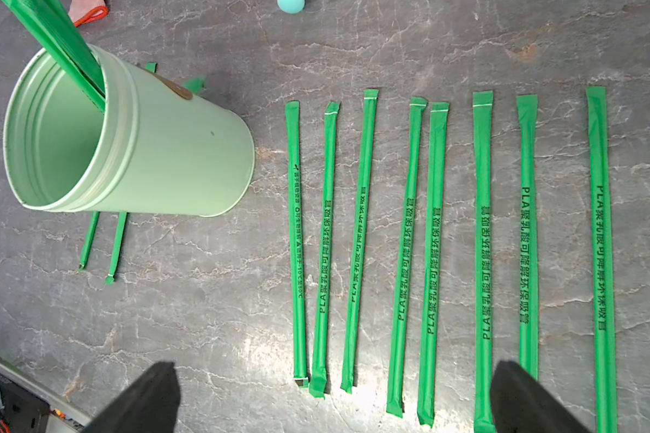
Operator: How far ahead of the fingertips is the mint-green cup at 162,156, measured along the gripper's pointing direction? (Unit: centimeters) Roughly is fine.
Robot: 17 cm
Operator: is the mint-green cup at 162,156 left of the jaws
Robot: yes
